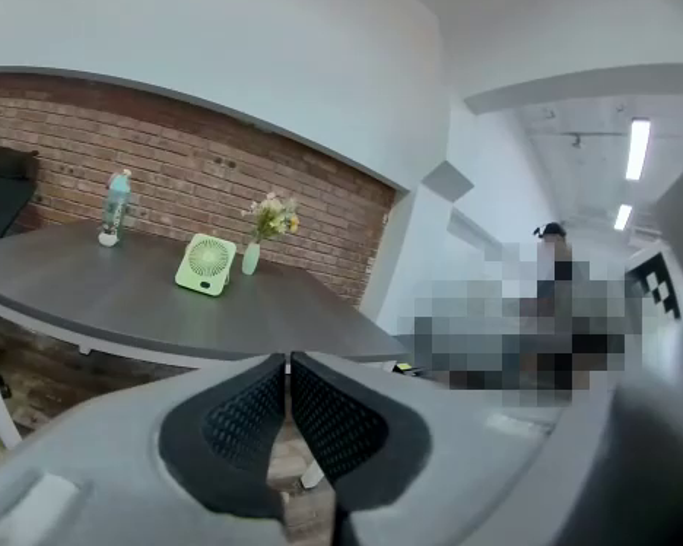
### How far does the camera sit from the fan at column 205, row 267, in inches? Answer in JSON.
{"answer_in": 20.6}

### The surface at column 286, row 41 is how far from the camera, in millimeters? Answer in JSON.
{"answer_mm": 725}

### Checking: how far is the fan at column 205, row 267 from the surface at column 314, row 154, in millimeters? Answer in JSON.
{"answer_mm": 924}

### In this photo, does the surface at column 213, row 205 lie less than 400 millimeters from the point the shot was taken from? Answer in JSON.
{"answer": false}

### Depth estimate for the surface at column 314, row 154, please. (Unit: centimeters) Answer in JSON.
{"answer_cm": 112.4}

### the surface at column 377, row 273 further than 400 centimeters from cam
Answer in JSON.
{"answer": false}

